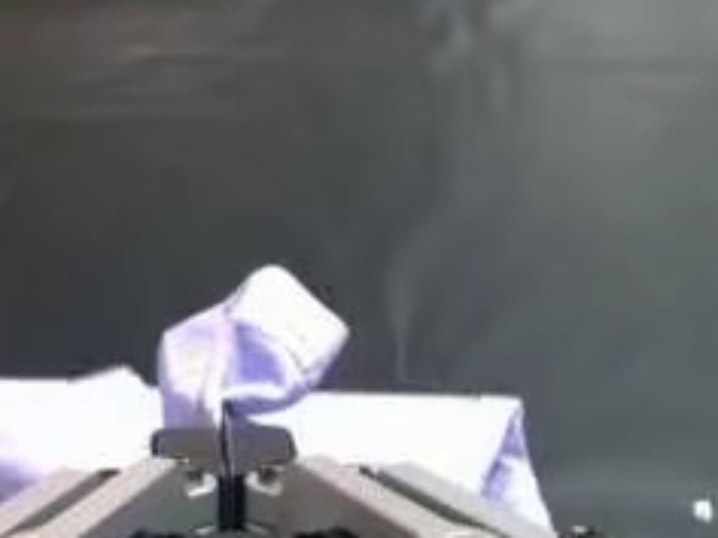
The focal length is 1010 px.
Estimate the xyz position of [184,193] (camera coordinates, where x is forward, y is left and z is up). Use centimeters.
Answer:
(45.1, 8.0, 3.5)

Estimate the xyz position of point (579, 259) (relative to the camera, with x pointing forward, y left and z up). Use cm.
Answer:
(40.2, -8.1, 0.4)

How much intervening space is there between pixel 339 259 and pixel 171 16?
0.25 metres

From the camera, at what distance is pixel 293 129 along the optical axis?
19.03 inches

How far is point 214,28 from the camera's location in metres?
0.57

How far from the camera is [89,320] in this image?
0.39 metres

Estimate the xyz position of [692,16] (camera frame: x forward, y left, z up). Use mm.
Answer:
(534, -164, 128)

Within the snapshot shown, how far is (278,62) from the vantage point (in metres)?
0.53

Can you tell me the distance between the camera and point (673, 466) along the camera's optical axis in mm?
329

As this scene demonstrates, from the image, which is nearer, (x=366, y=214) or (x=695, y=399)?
(x=695, y=399)

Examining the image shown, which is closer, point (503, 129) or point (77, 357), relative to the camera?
point (77, 357)

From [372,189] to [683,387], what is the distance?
152mm

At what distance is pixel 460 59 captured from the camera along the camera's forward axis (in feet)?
1.71

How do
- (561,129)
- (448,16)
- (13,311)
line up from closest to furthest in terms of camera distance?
(13,311), (561,129), (448,16)

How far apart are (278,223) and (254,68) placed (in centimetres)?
13.6

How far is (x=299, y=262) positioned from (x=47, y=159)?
0.512ft

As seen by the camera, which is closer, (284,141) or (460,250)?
(460,250)

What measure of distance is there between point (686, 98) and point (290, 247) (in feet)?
0.64

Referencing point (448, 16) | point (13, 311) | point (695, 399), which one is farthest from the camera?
point (448, 16)

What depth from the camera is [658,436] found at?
0.34 metres

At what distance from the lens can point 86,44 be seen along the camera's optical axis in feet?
1.86

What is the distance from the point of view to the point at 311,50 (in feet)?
1.78

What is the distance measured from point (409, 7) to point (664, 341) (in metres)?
0.27
